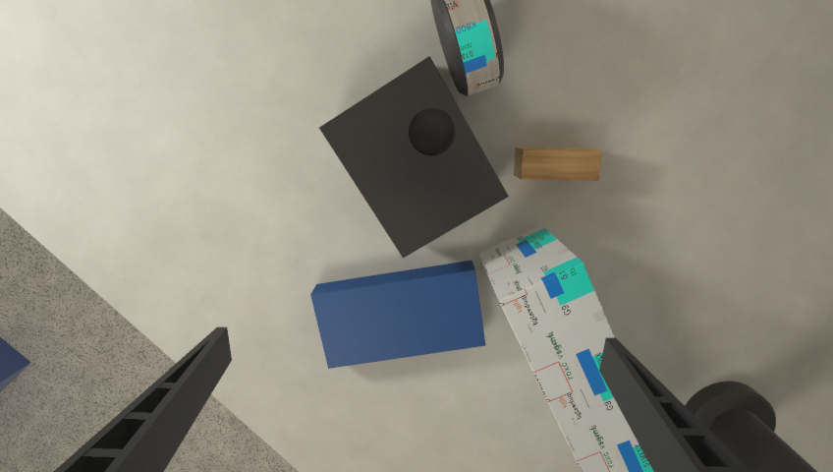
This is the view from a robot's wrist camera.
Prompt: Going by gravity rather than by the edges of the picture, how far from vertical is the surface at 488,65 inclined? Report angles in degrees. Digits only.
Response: 50

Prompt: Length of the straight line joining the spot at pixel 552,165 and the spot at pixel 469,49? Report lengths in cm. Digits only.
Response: 12.9

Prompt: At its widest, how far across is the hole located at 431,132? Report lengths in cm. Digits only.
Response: 3.6

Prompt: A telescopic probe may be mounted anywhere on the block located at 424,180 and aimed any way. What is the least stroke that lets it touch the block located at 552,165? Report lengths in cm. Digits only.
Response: 1.8

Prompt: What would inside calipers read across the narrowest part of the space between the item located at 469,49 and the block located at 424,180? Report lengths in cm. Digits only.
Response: 0.8

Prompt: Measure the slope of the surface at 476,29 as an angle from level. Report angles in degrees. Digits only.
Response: 3

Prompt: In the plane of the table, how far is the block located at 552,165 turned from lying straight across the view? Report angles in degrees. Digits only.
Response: 1

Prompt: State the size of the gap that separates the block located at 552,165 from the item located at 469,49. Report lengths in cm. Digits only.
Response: 5.8

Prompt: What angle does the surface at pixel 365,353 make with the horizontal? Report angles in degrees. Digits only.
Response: 0

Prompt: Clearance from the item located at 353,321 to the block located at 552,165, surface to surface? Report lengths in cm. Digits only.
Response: 9.1

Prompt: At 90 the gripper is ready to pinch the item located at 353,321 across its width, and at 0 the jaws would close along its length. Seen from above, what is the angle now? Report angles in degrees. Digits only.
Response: 11

